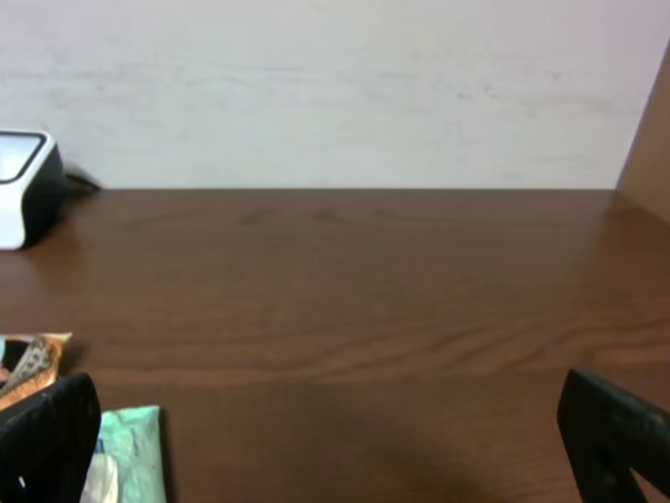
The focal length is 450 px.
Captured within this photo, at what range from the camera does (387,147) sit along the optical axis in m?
0.620

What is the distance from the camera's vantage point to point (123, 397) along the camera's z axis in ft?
0.988

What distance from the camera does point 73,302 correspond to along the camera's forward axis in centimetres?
38.3

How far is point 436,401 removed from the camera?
0.319 metres

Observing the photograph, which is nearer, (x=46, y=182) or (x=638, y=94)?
(x=46, y=182)

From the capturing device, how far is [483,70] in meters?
0.591

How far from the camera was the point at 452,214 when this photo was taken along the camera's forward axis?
0.593m

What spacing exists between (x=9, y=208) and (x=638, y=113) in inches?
31.59

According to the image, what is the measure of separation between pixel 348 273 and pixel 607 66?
18.75 inches

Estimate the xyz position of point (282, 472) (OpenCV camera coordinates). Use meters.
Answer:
(-0.031, 0.129, 0.264)

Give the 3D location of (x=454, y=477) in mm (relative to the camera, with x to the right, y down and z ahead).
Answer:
(71, 134, 270)

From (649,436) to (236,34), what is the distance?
55.4 cm

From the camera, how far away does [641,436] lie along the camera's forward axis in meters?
0.073

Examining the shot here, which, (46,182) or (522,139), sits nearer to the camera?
(46,182)

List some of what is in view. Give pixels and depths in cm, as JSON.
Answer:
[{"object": "wall", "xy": [298, 84], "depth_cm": 56.0}]

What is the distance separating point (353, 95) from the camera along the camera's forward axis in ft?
1.898

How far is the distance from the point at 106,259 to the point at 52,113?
219 mm

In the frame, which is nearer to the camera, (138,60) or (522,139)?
(138,60)
